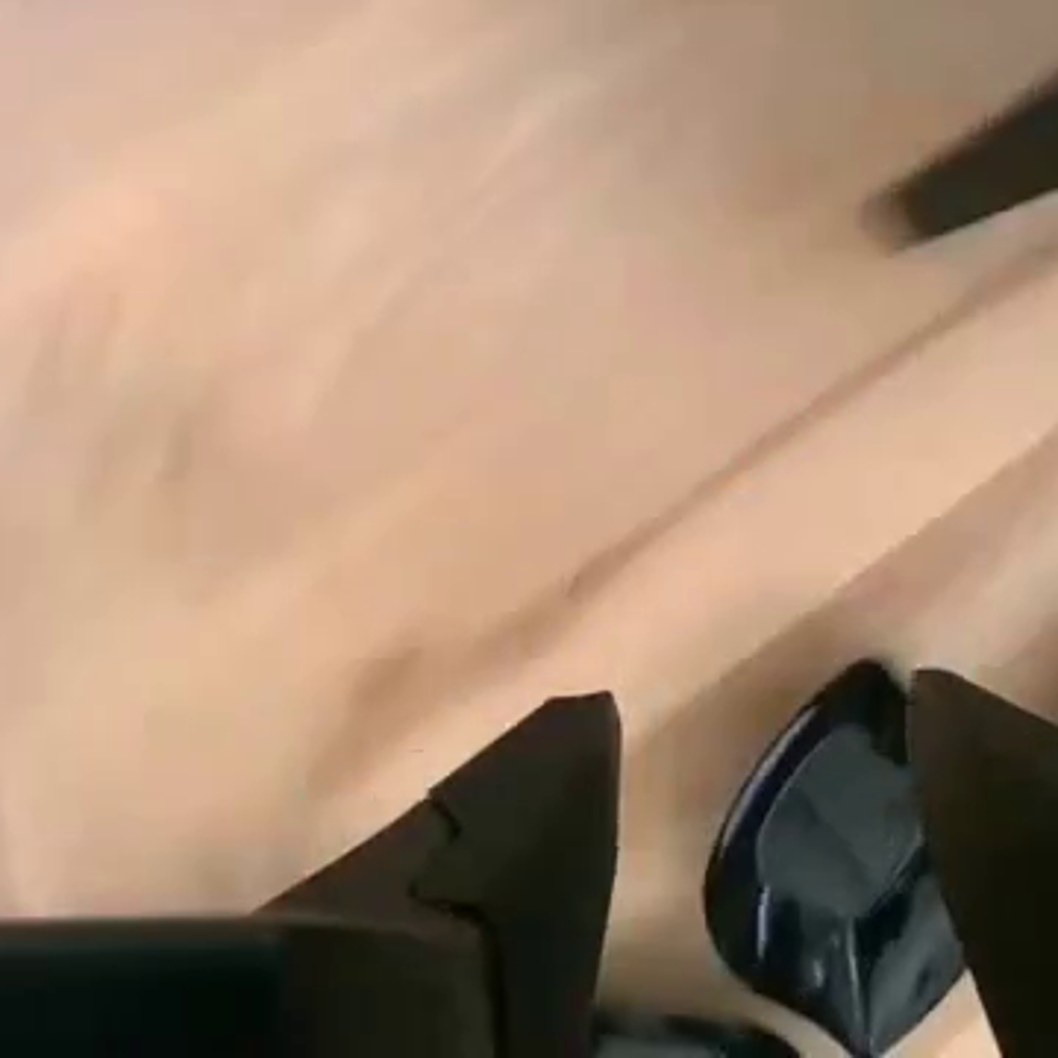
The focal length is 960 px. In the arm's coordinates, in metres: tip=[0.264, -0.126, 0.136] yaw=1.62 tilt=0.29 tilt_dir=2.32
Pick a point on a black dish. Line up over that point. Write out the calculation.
Black dish: pixel (821, 853)
Spot straight below the gripper: (584, 525)
Offset right in the picture ≈ 0.058 m
Offset up in the picture ≈ -0.086 m
Picture right, in the arm's axes = (cos(yaw), sin(yaw)) = (cos(1.62), sin(1.62)) = (-0.049, 0.999)
Picture up, in the arm's axes = (-sin(yaw), cos(yaw)) = (-0.999, -0.049)
Move = offset right × picture right + offset up × picture up = 0.058 × (-0.049, 0.999) + (-0.086) × (-0.999, -0.049) = (0.083, 0.062) m
New position = tip + move = (0.264, -0.126) + (0.083, 0.062) = (0.347, -0.064) m
Length of the move = √(0.083² + 0.062²) = 0.104 m
Lined up already (within 0.02 m)? 0.104 ≥ 0.02, so no
